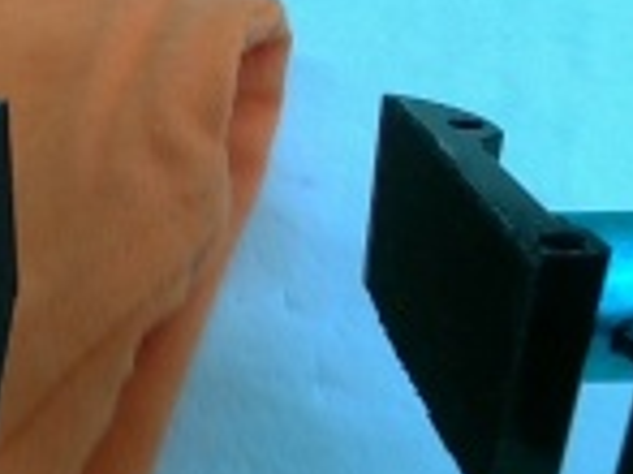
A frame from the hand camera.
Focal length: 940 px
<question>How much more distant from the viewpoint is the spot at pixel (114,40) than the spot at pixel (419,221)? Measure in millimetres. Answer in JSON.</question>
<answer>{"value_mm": 43}</answer>
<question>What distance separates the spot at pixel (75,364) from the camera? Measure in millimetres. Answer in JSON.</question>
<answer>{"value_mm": 121}</answer>
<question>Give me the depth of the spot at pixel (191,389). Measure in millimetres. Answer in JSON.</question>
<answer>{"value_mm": 136}</answer>
